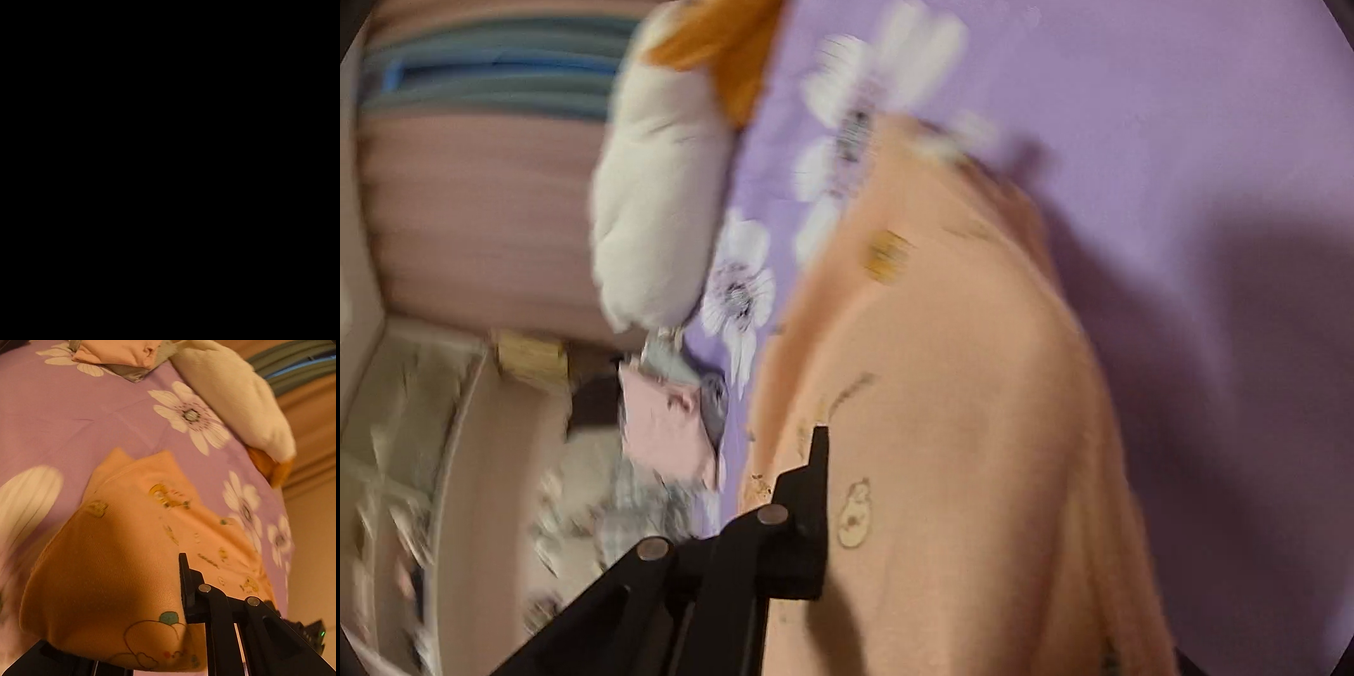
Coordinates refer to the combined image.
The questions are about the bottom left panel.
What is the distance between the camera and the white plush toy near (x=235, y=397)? The camera is 32.0cm from the white plush toy near (x=235, y=397).
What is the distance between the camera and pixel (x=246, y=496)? The camera is 44.8cm from pixel (x=246, y=496).
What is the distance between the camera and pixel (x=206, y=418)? The camera is 38.2cm from pixel (x=206, y=418).
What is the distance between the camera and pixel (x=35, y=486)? The camera is 10.6cm from pixel (x=35, y=486).
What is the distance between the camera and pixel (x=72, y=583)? The camera is 6.8cm from pixel (x=72, y=583).
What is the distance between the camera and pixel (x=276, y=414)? The camera is 33.1cm from pixel (x=276, y=414).
